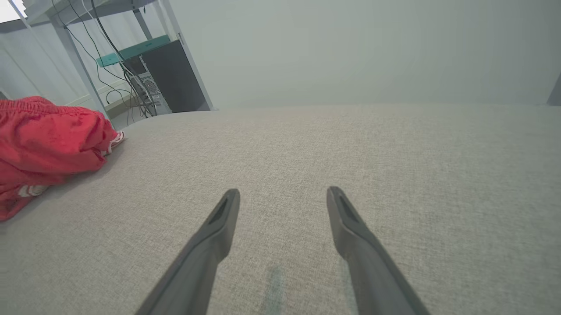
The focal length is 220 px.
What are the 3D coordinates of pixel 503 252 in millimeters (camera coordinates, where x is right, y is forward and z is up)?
(132, 120, -57)

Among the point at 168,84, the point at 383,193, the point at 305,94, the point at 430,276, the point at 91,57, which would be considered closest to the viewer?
the point at 430,276

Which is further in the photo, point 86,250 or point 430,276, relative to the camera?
point 86,250

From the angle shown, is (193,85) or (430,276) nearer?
(430,276)

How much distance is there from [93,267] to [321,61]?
58.2cm

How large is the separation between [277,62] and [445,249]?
595mm

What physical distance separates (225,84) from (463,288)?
30.50 inches

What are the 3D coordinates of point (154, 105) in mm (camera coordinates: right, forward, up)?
(-713, 1233, 291)

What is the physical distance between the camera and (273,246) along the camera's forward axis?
15.5cm

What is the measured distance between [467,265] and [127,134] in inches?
21.04

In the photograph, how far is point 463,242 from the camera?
13.0cm

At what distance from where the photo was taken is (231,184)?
0.722 feet

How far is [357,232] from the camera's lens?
0.259ft

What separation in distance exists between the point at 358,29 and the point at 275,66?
0.24m

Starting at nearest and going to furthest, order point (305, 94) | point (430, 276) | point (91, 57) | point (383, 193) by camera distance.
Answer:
point (430, 276) < point (383, 193) < point (305, 94) < point (91, 57)

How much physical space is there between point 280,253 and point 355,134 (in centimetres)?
16.2

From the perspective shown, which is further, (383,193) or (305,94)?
(305,94)

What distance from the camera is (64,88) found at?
1.58 meters

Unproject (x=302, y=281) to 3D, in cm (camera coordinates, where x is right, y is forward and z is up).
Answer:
(1.4, 13.3, -7.8)

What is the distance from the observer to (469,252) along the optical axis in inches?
4.93

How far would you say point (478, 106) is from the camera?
252 millimetres

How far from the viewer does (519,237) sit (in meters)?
0.12

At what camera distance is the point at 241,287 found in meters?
0.14
